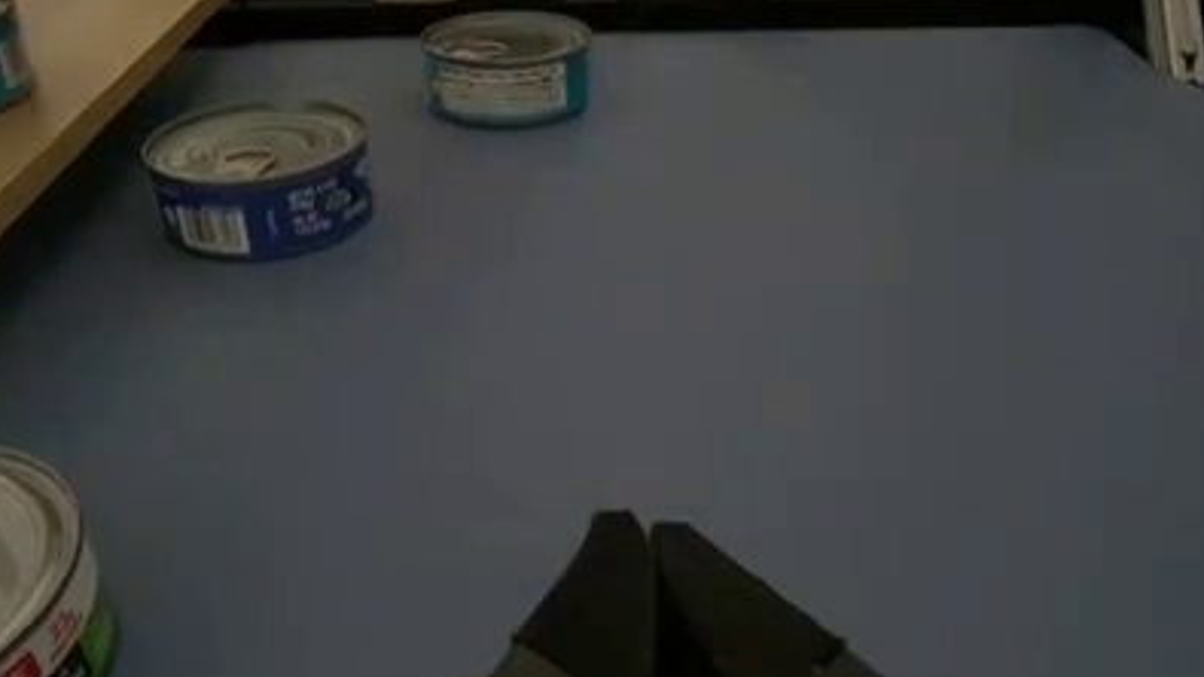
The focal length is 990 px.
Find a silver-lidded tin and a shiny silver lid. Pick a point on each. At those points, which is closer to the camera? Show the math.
Silver-lidded tin: pixel (501, 56), depth ~ 46.8 cm
Shiny silver lid: pixel (239, 144), depth ~ 38.4 cm
Compare the depths: 38.4 < 46.8
Answer: shiny silver lid
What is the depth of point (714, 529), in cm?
25.3
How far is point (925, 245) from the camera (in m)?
0.377
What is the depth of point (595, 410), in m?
0.294
